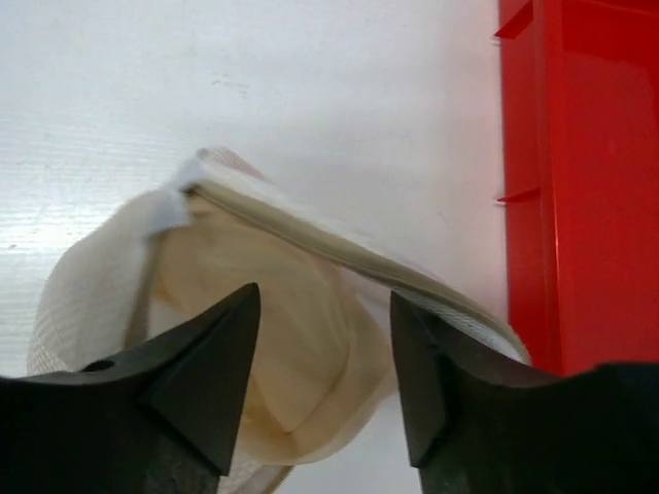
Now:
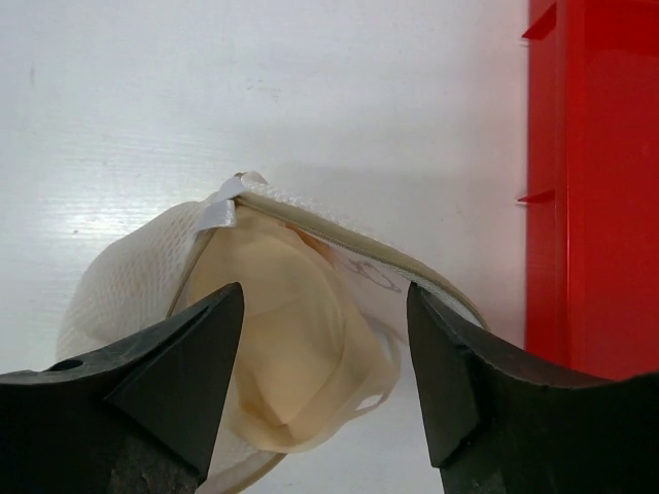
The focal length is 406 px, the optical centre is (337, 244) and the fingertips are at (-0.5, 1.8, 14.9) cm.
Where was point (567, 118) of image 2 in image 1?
[550, 117]
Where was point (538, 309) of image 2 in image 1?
[522, 308]
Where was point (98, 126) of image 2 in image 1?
[38, 124]
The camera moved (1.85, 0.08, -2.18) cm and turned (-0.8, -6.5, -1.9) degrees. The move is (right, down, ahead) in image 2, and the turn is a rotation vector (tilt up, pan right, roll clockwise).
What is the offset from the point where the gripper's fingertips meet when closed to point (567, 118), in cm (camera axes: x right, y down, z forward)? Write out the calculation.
Same point in image 1: (550, 117)
Lens distortion: small
Corrected for the turn = (550, 117) rotated by (0.8, 6.5, 1.9) degrees = (619, 110)
Parallax in x = 619 - 567 = 52 px
Pixels from centre = 619 - 337 = 282 px
Depth = (focal length × move right - pixels from centre × move ahead) / parallax = (406 × 1.85 - 282 × (-2.18)) / 52 = (751.1 - (-614.76)) / 52 = 1365.86 / 52 = 26.3 cm
Right of the camera ≈ 15.1 cm
Down from the camera ≈ -8.3 cm
Offset = (right, down, depth) - fingertips = (15.1, -8.3, 26.3) - (-0.5, 1.8, 14.9) = (15.6, -10.1, 11.4) cm
Would the fingertips close on that exact spot? no
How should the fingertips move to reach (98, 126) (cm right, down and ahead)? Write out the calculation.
Same point in image 1: (38, 124)
Lens distortion: small
Corrected for the turn = (38, 124) rotated by (0.8, 6.5, 1.9) degrees = (107, 118)
Parallax in x = 107 - 98 = 9 px, too small to triangulate
Estimated depth ≈ 30.6 cm
Right of the camera ≈ -18.3 cm
Down from the camera ≈ -9.1 cm
Offset = (right, down, depth) - fingertips = (-18.3, -9.1, 30.6) - (-0.5, 1.8, 14.9) = (-17.8, -10.9, 15.7) cm
Would the fingertips close on that exact spot? no
